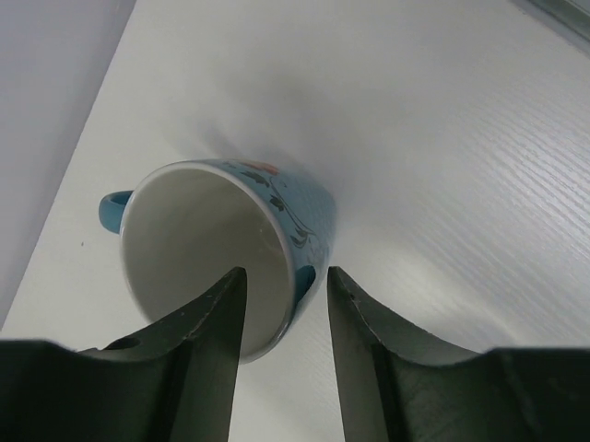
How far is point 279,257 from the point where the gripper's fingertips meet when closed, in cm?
8.3

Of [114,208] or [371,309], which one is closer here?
[371,309]

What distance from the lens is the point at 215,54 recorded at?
0.23 metres

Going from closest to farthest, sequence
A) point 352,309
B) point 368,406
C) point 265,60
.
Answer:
point 368,406 < point 352,309 < point 265,60

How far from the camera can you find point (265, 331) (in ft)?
0.47

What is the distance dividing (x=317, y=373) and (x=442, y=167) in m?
0.16

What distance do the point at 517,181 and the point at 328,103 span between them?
10.8 centimetres

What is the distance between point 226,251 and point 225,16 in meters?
0.14

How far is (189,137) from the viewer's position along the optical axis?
248mm

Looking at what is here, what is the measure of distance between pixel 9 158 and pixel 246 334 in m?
0.24

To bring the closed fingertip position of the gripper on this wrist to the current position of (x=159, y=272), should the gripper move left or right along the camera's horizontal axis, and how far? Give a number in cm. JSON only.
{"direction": "left", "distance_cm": 5.6}

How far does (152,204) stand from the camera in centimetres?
14.7

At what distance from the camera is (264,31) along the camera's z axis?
0.702 feet

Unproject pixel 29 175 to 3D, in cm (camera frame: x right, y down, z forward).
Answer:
(-21.4, -3.9, 28.8)

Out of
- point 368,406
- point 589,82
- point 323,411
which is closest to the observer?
point 368,406

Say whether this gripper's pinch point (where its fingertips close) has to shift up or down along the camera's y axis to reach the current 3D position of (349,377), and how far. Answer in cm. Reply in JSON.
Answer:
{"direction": "down", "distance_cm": 1.9}

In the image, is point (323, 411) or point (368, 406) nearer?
point (368, 406)

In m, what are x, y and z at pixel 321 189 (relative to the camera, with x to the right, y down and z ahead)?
(0.016, -0.021, 0.220)

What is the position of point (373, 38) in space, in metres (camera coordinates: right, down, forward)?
(0.042, -0.100, 0.193)

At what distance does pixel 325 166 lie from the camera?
0.708 ft

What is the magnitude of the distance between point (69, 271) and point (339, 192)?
0.861ft

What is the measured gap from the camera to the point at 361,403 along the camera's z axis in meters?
0.08

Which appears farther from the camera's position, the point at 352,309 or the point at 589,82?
the point at 589,82

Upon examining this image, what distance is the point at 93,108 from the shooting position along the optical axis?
0.28 m

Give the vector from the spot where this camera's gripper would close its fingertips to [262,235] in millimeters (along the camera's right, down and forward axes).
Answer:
(-17, -13, 80)

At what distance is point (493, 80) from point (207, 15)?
0.17 m

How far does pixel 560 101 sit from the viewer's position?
168 mm
